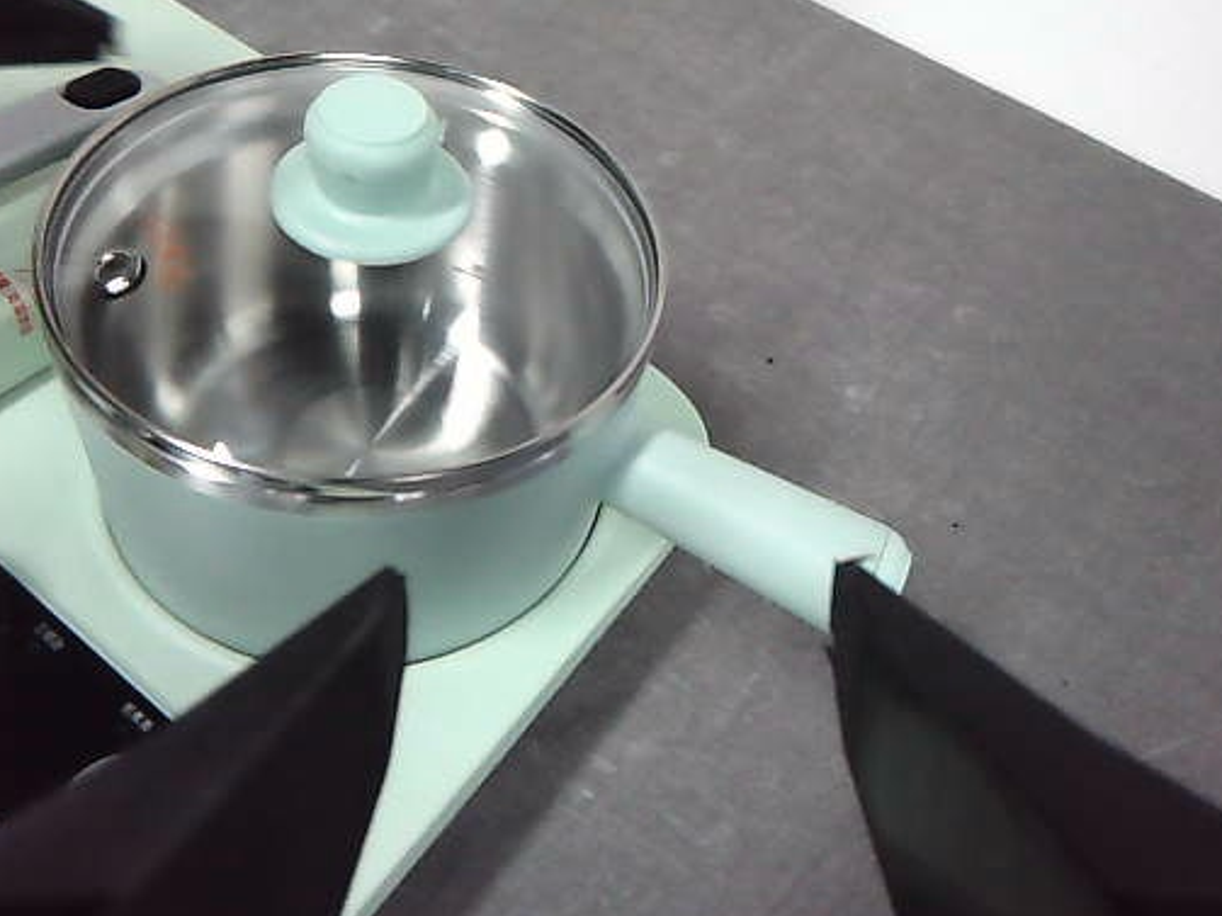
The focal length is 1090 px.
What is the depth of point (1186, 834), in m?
0.071
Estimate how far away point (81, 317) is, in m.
0.269
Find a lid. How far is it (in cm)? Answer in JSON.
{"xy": [336, 275], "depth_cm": 28.1}
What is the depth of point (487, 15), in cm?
63.6
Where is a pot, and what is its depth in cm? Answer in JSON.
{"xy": [411, 244], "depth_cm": 26.6}
